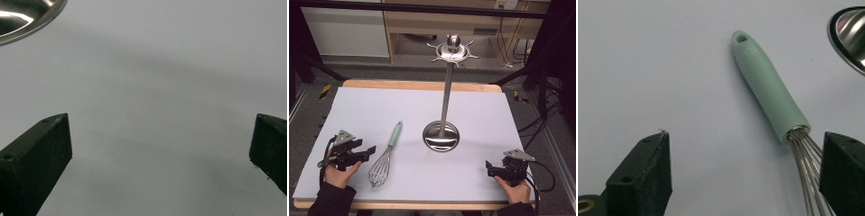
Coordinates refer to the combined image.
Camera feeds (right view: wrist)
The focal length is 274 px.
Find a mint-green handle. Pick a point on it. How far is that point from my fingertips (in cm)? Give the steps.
Where the fingertips would meet: pixel (741, 154), depth ~ 11.4 cm
Mint-green handle: pixel (770, 95), depth ~ 19.8 cm
Forward = object depth - fingertip depth = 19.8 - 11.4 = 8.4 cm
Right of the fingertips ~ 2.8 cm
Down from the fingertips ~ -3.7 cm
Straight-line distance = sqrt(forward**2 + right**2 + down**2) = sqrt(8.4**2 + 2.8**2 + (-3.7)**2) = 9.6 cm
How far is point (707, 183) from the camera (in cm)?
17.6
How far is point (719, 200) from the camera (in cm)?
17.0
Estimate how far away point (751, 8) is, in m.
0.304
